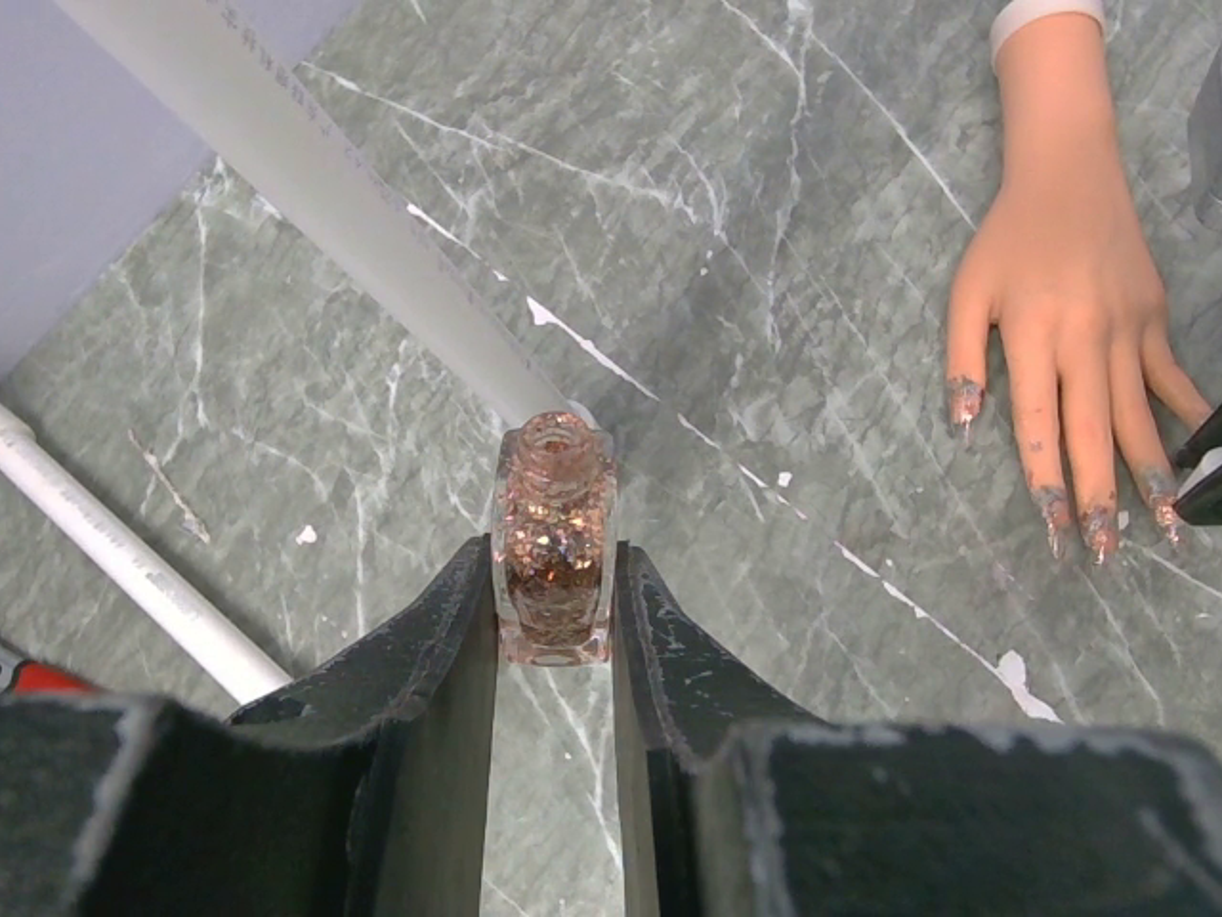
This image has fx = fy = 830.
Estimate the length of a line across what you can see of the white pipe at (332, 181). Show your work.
Real size ≈ 2.4 cm
Edges: (294, 223), (358, 155)
Size in pixels = sqrt((358 - 294)^2 + (223 - 155)^2) = 93 px
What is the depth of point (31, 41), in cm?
45.8
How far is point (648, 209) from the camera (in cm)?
45.8
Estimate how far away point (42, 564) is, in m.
0.50
